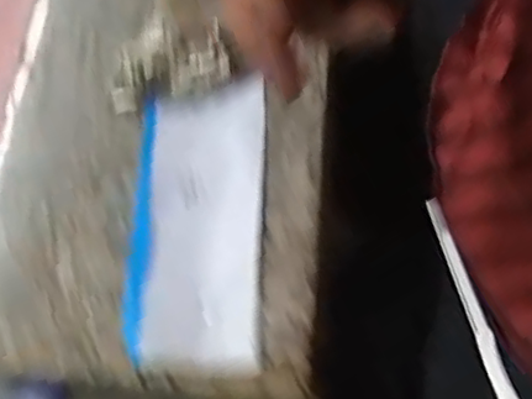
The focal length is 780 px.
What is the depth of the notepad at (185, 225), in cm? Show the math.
Opposite edges: (224, 86), (217, 375)
Actual size ≈ 11.1 cm
Apparent size = √((224 - 217)² + (375 - 86)²) = 289 px
Depth = focal length · actual size / apparent size = 780 · 11.1 / 289 = 30.0 cm
